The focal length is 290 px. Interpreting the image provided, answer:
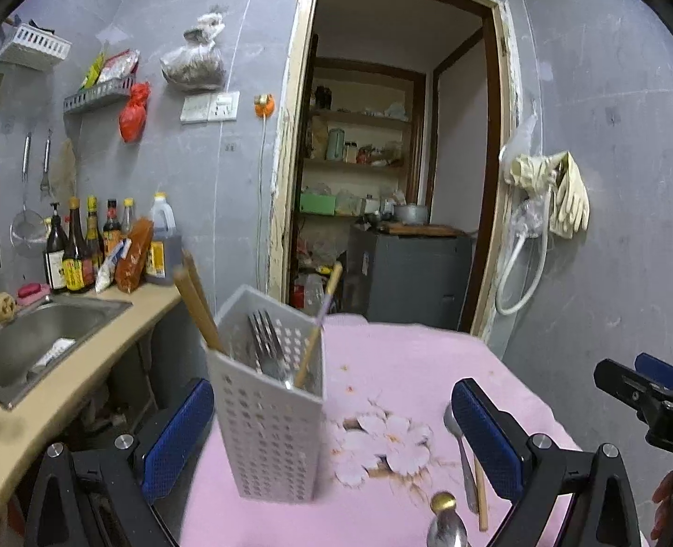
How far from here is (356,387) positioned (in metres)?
0.380

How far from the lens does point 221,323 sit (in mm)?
185

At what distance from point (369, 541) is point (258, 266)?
0.731 m

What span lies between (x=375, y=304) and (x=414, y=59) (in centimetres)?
186.7

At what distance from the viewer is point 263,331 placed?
10.31 inches

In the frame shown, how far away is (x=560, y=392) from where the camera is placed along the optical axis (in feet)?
1.968

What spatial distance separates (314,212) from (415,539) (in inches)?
73.47

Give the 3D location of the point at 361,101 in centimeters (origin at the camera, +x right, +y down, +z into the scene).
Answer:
(18.8, -132.6, 191.2)

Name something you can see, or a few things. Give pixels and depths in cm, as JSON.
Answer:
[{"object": "utensil holder", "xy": [269, 416], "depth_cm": 16.4}]

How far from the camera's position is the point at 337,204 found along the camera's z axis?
205.4cm

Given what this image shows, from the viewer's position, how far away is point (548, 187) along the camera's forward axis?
630 mm

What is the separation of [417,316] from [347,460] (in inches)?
42.92

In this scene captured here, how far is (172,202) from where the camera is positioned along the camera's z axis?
72.2 cm

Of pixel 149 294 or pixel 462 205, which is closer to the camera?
pixel 149 294

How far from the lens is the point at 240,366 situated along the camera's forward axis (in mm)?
152

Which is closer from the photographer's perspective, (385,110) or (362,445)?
(362,445)

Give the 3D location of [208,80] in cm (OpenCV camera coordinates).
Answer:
(-34.2, -53.9, 59.8)

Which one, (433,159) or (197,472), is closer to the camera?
(197,472)
